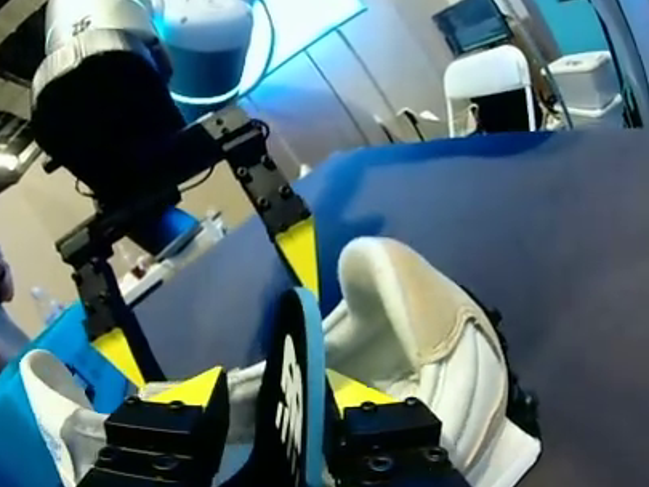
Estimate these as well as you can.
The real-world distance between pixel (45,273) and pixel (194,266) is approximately 1983 mm.
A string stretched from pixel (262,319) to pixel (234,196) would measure 1909 mm.
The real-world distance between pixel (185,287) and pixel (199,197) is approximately 1551 mm.
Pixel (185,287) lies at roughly 683 mm from the camera.
